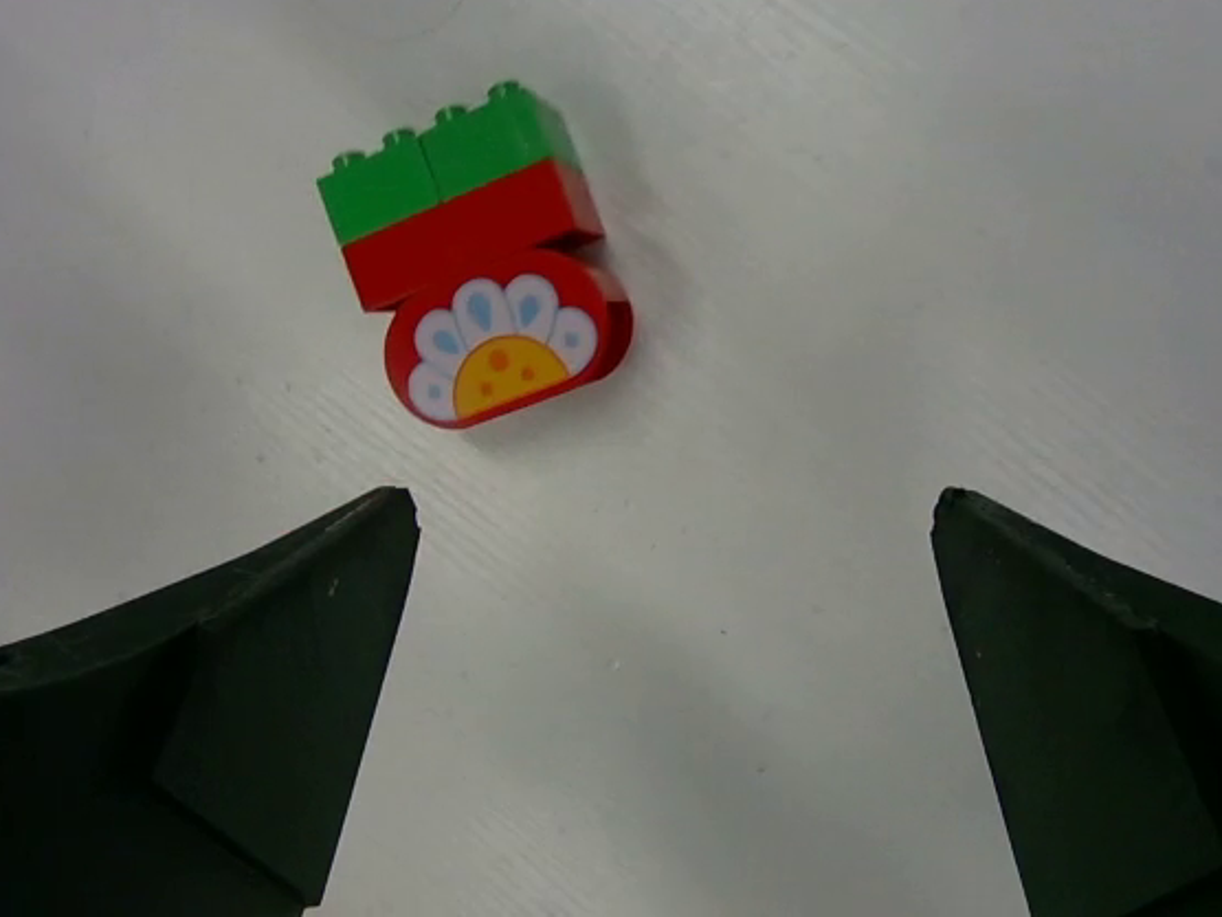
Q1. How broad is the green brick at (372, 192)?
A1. I'd put it at 20 millimeters.

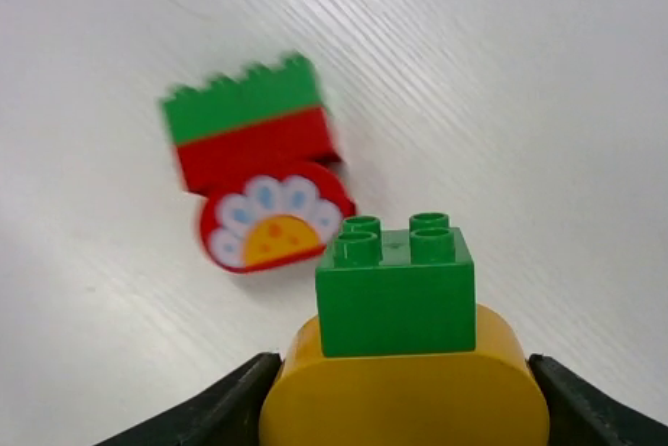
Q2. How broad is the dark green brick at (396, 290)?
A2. I'd put it at 28 millimeters.

